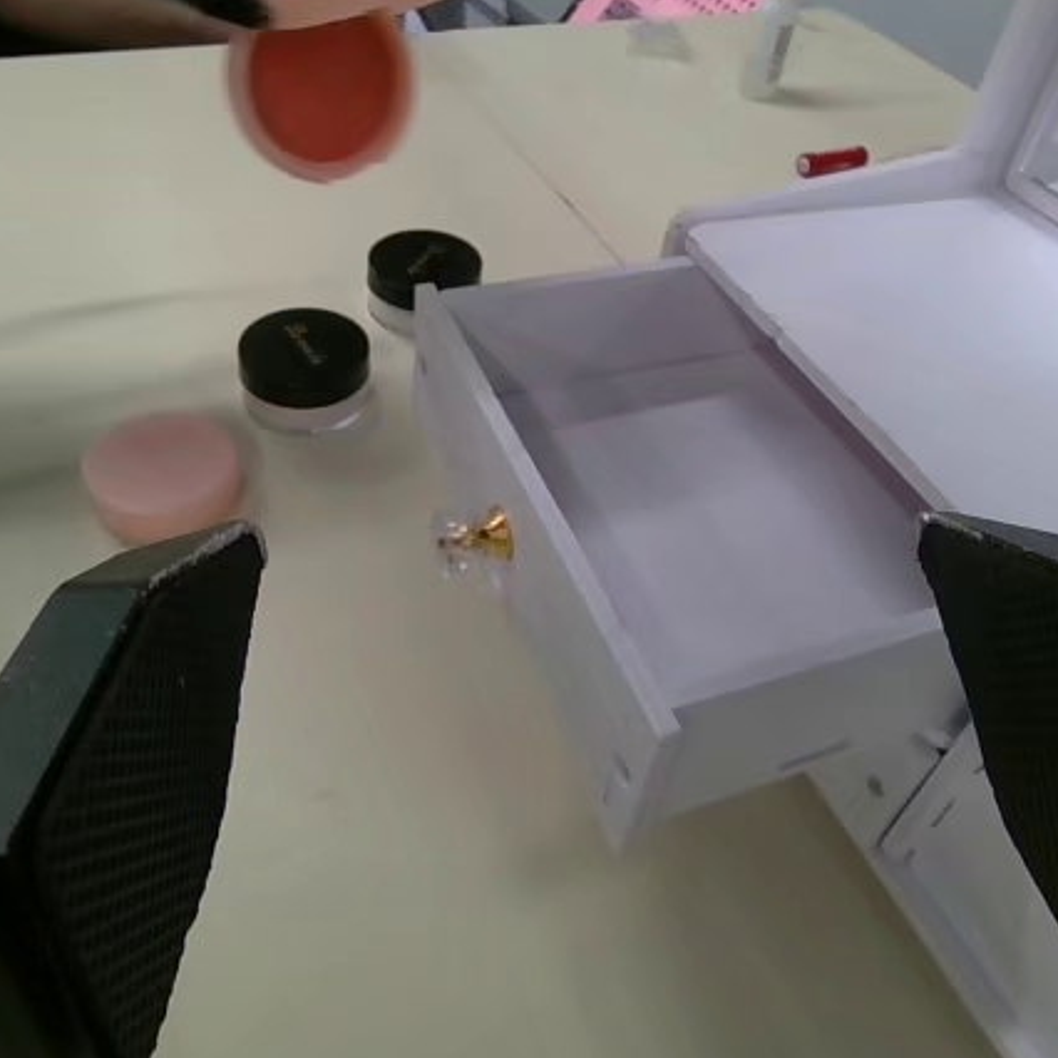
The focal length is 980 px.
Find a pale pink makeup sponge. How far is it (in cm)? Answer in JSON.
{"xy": [162, 480], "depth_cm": 36.1}
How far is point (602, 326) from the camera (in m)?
0.299
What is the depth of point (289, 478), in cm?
38.0
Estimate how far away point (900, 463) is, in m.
0.232
